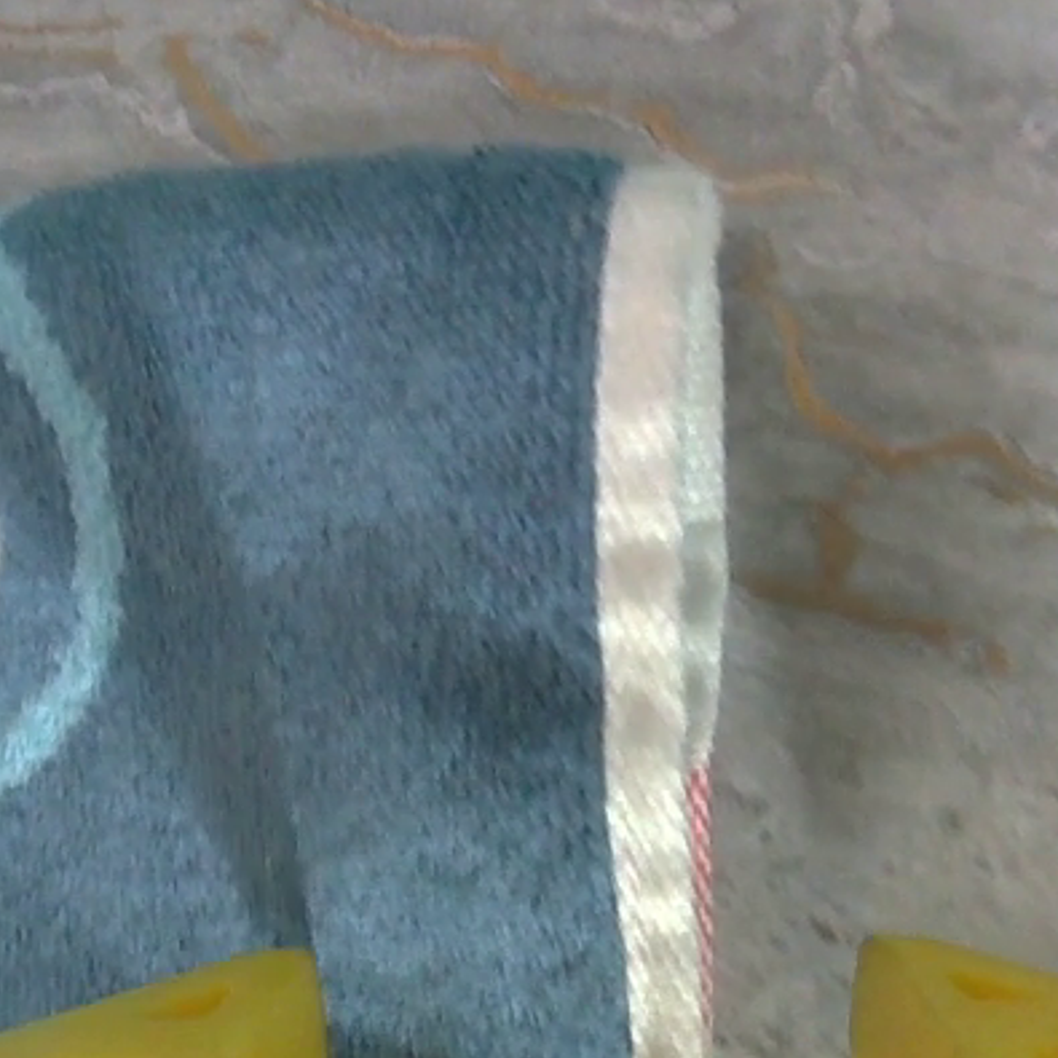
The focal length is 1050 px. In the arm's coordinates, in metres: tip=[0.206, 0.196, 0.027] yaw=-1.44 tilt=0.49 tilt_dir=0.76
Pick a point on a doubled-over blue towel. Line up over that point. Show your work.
Doubled-over blue towel: at (218, 550)
Spot straight below the gripper: (588, 994)
Error right in the image ≈ -0.031 m
Error up in the image ≈ 0.040 m
Image right, in the arm's axes = (cos(yaw), sin(yaw)) = (cos(-1.44), sin(-1.44)) = (0.130, -0.991)
Image up, in the arm's axes = (-sin(yaw), cos(yaw)) = (0.991, 0.130)
Move = error right × image right + error up × image up = -0.031 × (0.130, -0.991) + 0.040 × (0.991, 0.130) = (0.036, 0.036) m
New position = tip + move = (0.206, 0.196) + (0.036, 0.036) = (0.242, 0.232) m
Distance to move = √(0.036² + 0.036²) = 0.051 m
Lined up before the move (within 0.02 m)? 0.051 ≥ 0.02, so no
